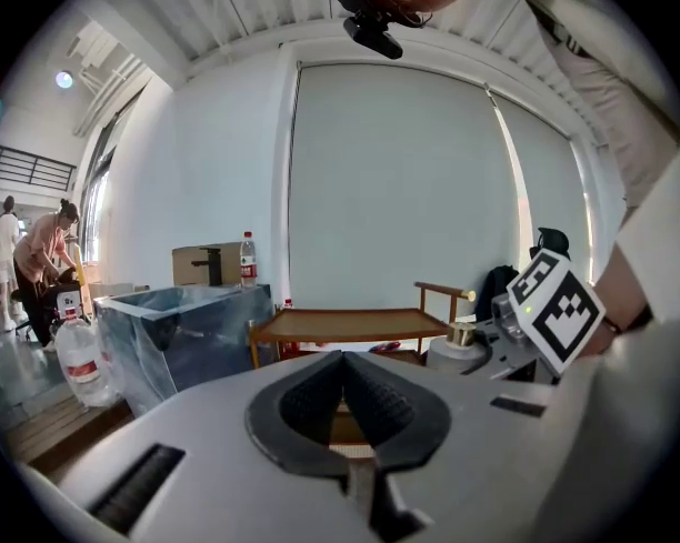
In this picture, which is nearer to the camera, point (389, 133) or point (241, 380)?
point (241, 380)

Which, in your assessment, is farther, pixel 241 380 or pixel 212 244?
pixel 212 244

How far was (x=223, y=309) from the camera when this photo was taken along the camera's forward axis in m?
0.42

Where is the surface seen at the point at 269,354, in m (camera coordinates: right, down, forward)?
(-0.318, 0.376, 0.682)

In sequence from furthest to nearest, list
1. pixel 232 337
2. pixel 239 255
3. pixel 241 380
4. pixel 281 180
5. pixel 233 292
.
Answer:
pixel 281 180 → pixel 239 255 → pixel 233 292 → pixel 232 337 → pixel 241 380

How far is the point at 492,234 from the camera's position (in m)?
0.90

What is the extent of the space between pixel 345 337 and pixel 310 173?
91.6cm

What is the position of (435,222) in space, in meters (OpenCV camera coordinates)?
(0.573, -0.295, 0.909)

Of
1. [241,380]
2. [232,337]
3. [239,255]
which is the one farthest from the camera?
[239,255]

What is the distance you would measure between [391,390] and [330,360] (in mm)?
43

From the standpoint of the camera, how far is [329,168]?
909 millimetres

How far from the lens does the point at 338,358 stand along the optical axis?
100 mm

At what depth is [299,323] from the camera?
2.012ft

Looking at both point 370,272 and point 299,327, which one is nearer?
point 299,327

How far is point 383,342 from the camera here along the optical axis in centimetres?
92.1

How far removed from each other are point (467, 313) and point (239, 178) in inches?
63.46

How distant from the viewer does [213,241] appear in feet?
2.54

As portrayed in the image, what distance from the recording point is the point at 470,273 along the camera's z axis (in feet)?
3.02

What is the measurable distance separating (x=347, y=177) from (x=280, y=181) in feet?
1.26

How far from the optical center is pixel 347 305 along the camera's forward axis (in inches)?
37.74

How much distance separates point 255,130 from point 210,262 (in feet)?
2.54

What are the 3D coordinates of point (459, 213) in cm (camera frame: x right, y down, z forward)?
(75.8, -36.6, 89.8)

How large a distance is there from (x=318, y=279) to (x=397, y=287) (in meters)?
0.46
